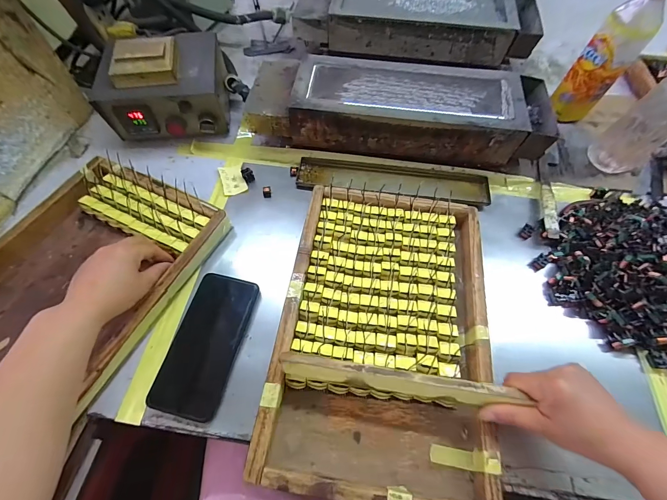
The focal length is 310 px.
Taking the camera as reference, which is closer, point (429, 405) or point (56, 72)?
point (429, 405)

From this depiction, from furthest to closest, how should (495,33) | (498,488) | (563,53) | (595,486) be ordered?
1. (563,53)
2. (495,33)
3. (595,486)
4. (498,488)

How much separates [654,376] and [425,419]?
0.285 metres

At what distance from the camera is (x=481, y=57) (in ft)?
1.967

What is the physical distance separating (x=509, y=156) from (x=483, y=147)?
4.4 cm

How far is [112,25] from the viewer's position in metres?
0.528

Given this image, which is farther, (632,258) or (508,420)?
(632,258)

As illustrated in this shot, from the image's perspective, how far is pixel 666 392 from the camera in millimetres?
355

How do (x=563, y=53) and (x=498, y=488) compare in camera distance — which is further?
(x=563, y=53)

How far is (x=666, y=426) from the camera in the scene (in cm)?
34.1

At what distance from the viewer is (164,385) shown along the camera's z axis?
34.5 cm

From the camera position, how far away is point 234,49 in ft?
2.122

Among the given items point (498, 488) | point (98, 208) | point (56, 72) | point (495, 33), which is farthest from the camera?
point (495, 33)

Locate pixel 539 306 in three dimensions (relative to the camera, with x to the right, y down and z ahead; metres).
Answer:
(0.297, 0.082, 0.442)

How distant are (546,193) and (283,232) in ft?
1.335

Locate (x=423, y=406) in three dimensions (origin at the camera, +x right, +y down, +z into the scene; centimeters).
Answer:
(10.0, 17.5, 34.0)

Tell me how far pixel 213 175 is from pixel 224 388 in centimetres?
32.6

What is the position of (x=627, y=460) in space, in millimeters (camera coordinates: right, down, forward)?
(231, 165, 240)

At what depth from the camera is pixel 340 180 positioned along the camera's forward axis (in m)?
0.487

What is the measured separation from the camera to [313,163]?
19.97 inches

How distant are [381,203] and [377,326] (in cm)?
17.4

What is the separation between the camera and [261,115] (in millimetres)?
454

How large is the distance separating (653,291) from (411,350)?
0.308 meters
